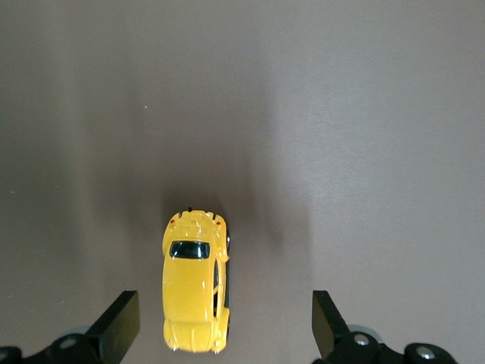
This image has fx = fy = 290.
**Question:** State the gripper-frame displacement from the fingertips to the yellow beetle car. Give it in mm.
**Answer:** left by 22, up by 22, forward by 31

